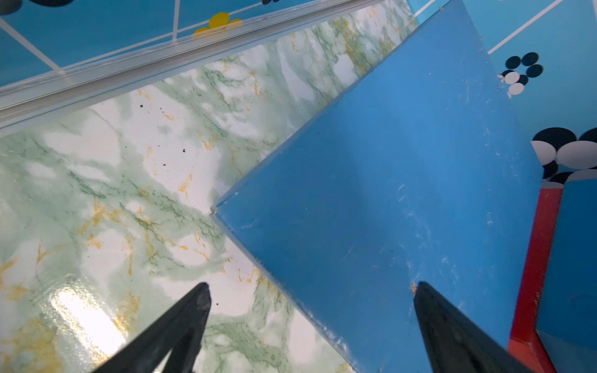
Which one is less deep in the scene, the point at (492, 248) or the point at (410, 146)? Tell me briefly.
The point at (410, 146), it seems.
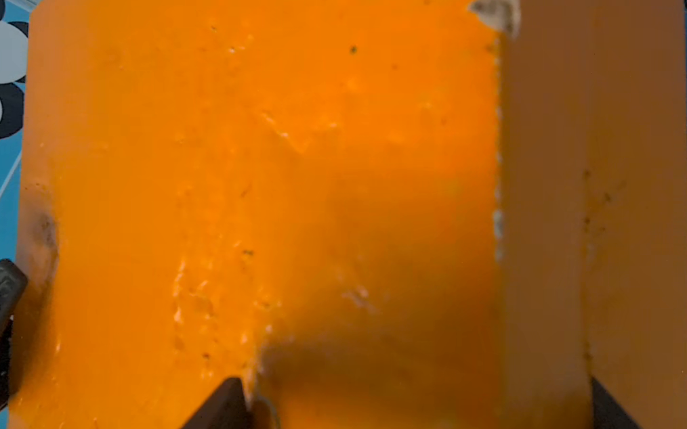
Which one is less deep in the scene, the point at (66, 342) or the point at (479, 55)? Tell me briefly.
The point at (479, 55), it seems.
